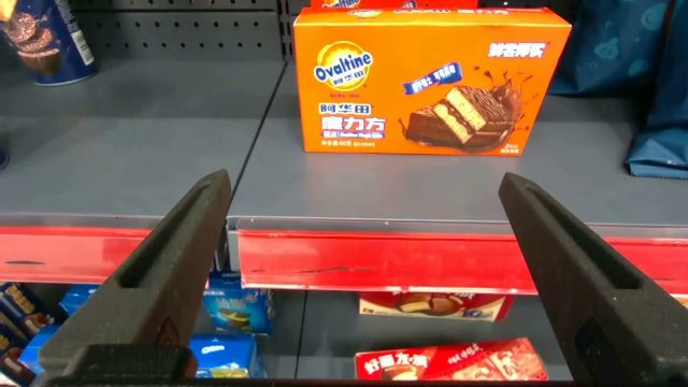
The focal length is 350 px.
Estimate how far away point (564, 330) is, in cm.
8.7
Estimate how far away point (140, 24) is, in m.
0.45
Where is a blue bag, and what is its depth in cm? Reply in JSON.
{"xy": [610, 57], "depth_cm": 33.4}
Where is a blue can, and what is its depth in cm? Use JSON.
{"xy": [44, 33], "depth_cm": 36.1}
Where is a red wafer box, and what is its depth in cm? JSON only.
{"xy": [505, 359], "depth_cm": 47.2}
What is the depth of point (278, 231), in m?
0.23
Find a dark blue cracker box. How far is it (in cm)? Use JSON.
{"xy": [240, 306], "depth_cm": 56.7}
